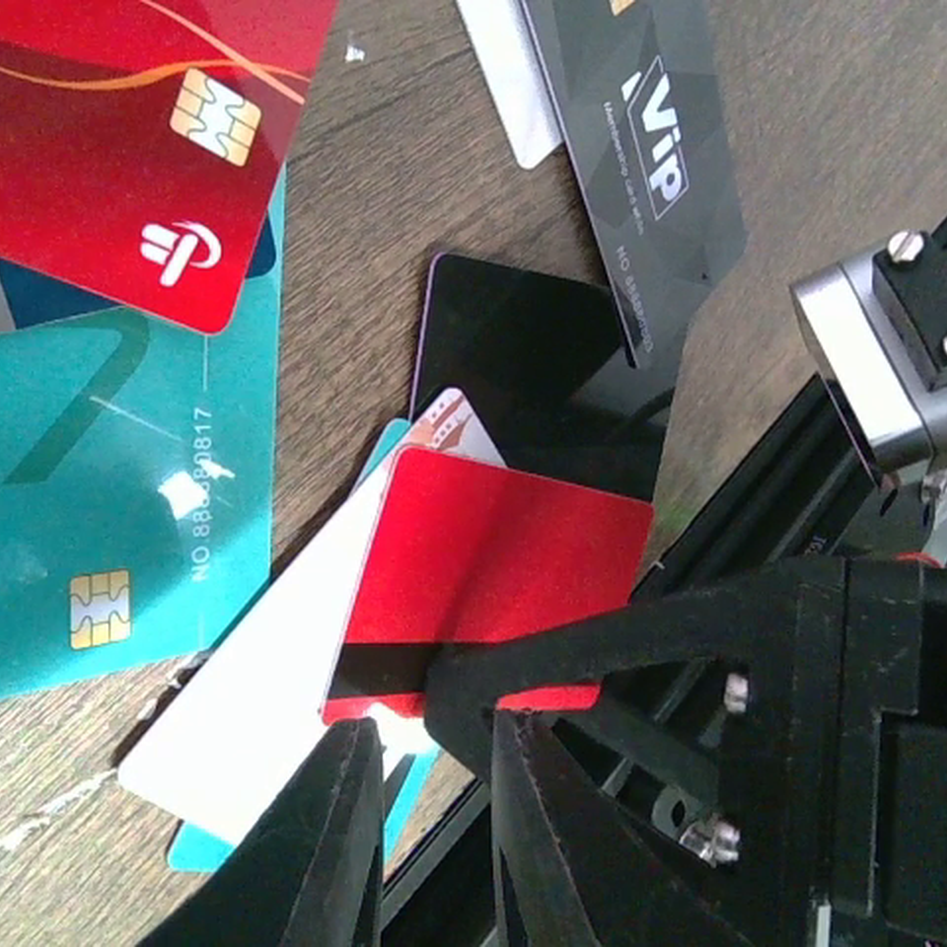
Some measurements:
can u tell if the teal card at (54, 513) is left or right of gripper left
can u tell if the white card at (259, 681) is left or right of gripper left
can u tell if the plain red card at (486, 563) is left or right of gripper right
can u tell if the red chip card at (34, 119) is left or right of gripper left
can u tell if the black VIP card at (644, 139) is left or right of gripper right
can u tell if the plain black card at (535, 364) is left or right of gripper right
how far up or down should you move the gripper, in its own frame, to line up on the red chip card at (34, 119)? up by 7.2 cm
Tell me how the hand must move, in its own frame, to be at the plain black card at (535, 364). right by 2.0 cm / up by 2.7 cm / forward by 8.2 cm
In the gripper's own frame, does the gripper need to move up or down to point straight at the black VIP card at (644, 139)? up
